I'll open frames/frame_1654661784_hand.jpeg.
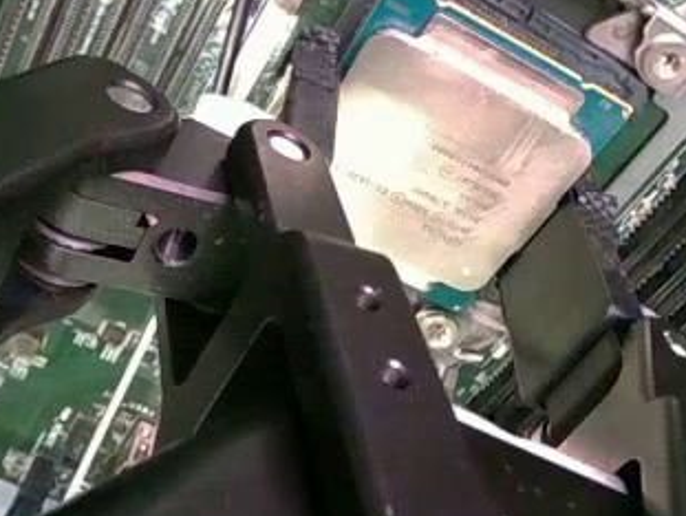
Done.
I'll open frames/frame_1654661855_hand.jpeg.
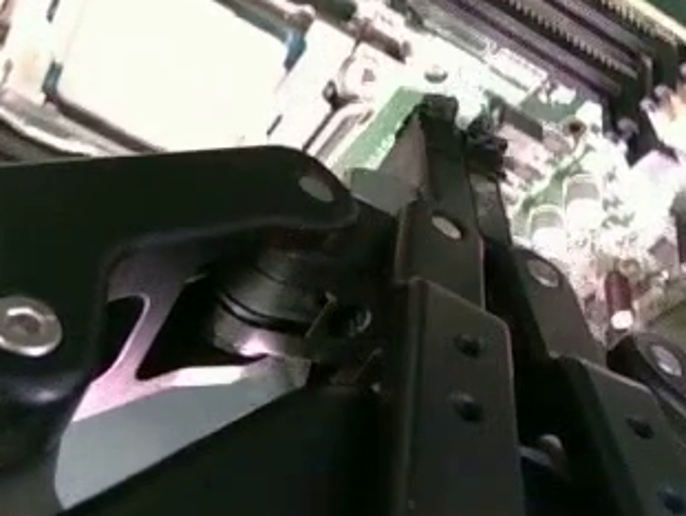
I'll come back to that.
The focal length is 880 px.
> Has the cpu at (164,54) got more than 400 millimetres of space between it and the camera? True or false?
false
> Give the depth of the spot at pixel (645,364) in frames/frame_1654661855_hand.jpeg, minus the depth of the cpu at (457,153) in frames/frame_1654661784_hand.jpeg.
-29 millimetres
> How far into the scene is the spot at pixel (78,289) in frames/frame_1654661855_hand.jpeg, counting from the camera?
~80 millimetres
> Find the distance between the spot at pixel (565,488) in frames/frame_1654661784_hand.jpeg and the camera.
~88 millimetres
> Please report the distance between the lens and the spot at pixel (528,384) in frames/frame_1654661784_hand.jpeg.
~136 millimetres
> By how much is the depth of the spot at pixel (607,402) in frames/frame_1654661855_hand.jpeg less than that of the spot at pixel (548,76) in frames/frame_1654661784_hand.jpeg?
48 millimetres
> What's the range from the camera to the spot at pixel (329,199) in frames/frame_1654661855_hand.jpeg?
~113 millimetres
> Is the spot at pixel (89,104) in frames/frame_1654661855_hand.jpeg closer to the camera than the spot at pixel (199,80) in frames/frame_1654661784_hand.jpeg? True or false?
false
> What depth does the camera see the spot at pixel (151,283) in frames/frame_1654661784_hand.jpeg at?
~107 millimetres
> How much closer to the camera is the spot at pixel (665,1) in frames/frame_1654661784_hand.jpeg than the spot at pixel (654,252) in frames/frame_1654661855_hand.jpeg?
66 millimetres
